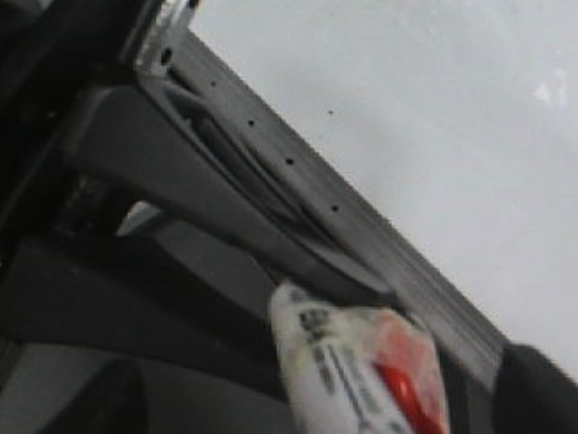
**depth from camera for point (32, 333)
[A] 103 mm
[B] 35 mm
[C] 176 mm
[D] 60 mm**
[C] 176 mm

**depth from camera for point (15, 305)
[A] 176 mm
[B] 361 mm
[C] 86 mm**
[A] 176 mm

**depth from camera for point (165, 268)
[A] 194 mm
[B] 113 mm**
[A] 194 mm

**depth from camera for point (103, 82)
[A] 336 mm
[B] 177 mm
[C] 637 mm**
[B] 177 mm

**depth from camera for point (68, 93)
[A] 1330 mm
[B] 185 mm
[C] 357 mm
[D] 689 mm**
[B] 185 mm

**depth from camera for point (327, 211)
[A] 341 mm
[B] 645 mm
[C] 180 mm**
[A] 341 mm

